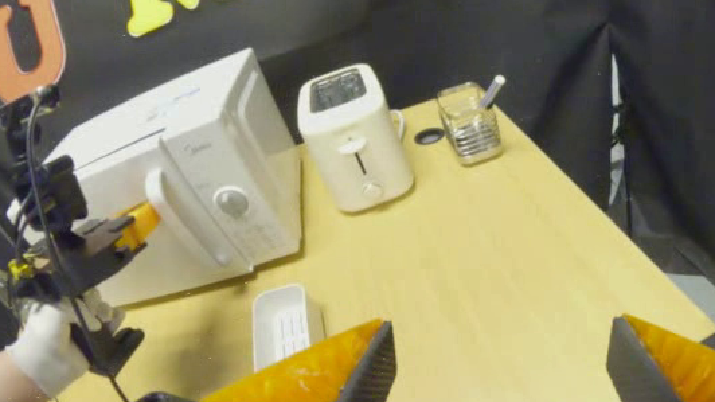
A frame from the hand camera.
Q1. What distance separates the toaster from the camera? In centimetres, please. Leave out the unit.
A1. 56.2

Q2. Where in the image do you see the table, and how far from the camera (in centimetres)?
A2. (480,299), 43.5 centimeters

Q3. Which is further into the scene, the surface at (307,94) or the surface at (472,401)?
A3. surface at (307,94)

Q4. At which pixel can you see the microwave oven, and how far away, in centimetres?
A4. (184,172), 49.3 centimeters

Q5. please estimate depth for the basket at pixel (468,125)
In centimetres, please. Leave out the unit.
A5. 60.4

